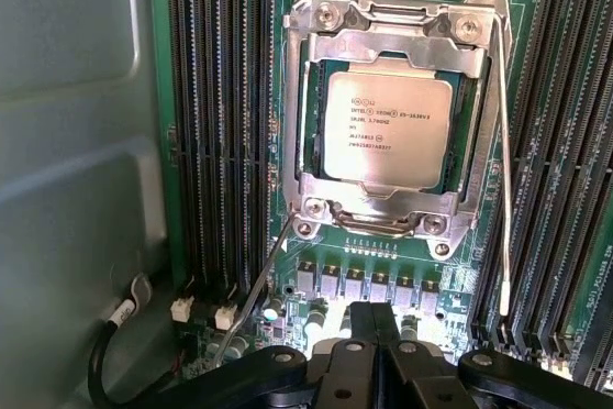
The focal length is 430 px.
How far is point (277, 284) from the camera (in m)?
0.20
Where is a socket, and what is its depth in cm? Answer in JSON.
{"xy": [316, 48], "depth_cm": 14.7}
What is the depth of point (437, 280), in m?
0.18
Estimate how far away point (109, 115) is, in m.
0.15
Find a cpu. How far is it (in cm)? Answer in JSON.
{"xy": [386, 131], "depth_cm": 15.3}
